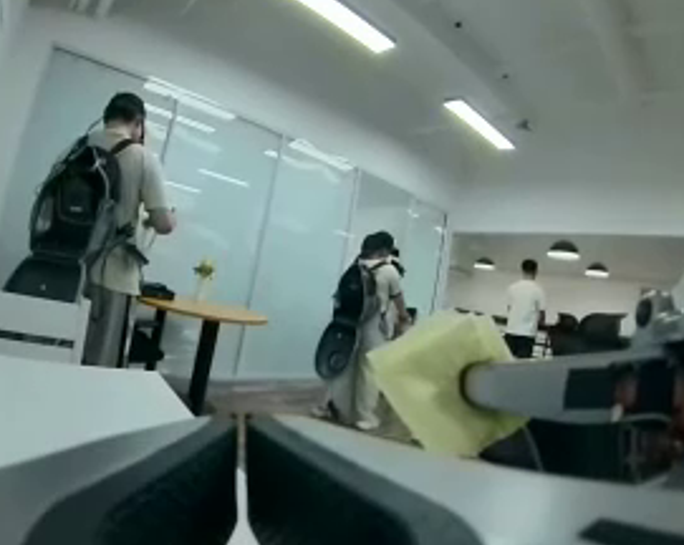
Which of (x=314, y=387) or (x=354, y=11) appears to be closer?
(x=354, y=11)

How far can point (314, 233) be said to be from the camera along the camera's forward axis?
359.3cm

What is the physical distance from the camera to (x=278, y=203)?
3266 mm

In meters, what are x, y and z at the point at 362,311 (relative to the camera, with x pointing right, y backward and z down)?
(0.145, -2.735, 0.276)

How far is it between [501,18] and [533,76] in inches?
39.15

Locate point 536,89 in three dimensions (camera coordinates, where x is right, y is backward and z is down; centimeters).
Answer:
(227.3, -397.0, -197.4)

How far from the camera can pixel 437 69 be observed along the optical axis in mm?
3557

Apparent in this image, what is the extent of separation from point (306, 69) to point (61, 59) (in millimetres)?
2173

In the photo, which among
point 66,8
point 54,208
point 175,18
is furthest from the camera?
point 175,18

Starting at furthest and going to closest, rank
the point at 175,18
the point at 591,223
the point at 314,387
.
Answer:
the point at 591,223, the point at 314,387, the point at 175,18

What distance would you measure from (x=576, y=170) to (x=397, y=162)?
7.171 feet

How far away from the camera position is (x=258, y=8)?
110.15 inches

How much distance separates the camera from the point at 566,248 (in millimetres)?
5326

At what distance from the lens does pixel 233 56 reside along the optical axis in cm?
275.9

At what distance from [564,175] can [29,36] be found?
5.473 meters

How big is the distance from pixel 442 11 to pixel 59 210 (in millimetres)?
3498

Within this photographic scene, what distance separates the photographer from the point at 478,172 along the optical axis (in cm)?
512.8

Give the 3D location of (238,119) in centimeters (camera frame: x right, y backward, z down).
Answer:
(-82.0, -289.2, -126.6)

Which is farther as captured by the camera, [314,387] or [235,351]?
[314,387]

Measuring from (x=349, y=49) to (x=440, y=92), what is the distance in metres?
1.168

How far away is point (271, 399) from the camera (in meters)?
2.985

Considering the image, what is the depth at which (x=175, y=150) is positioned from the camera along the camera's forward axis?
100.23 inches
